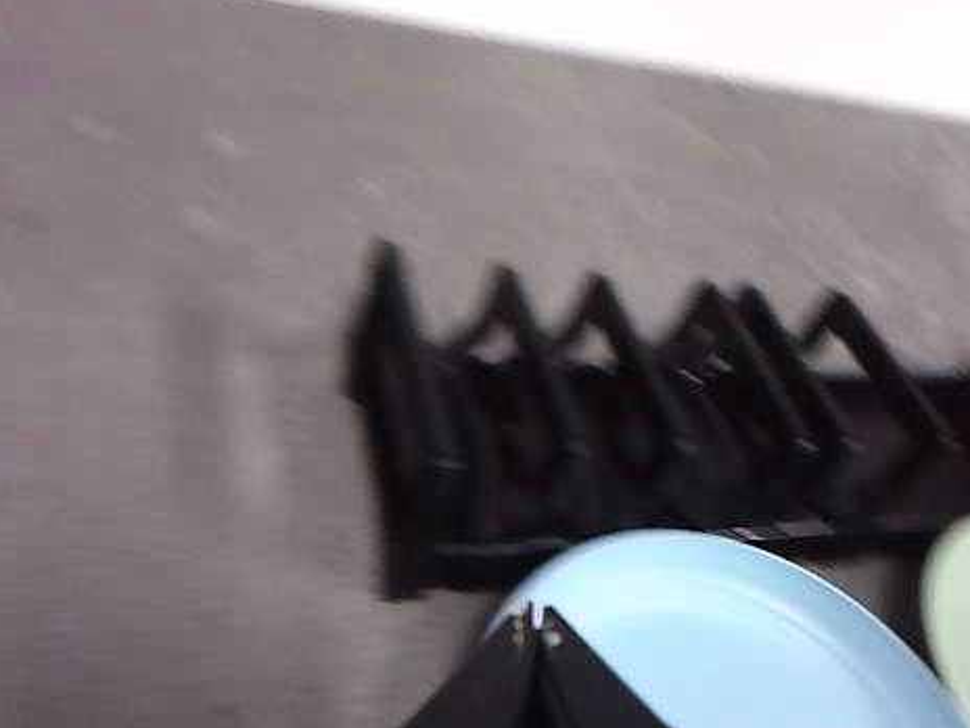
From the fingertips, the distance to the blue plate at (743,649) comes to 28cm.
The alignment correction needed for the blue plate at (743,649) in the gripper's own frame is 9cm to the right and 15cm down.
